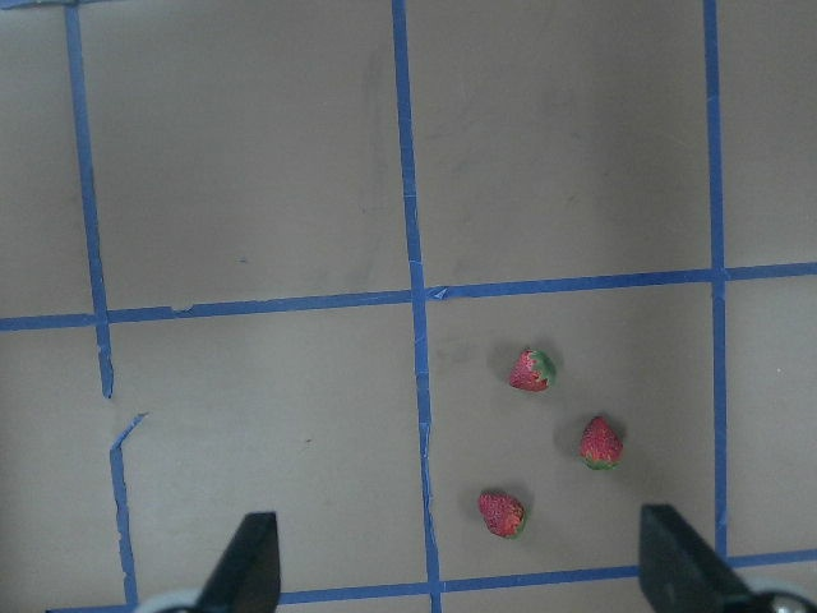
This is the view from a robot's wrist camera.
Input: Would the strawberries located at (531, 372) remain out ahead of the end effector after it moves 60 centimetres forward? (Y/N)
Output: N
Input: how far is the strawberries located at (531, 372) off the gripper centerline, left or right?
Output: right 0.075 metres
